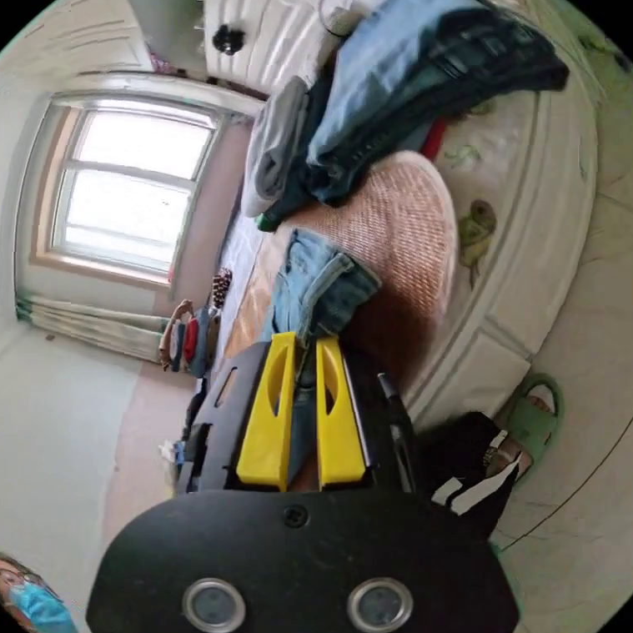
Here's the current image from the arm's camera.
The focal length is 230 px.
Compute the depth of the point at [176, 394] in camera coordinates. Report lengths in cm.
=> The camera is 278.5 cm from the point at [176, 394].
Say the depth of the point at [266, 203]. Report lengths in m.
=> Around 0.628 m.
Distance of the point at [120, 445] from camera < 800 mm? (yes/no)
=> No
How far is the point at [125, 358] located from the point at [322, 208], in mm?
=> My estimate is 3832 mm.
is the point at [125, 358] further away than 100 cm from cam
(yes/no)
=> Yes
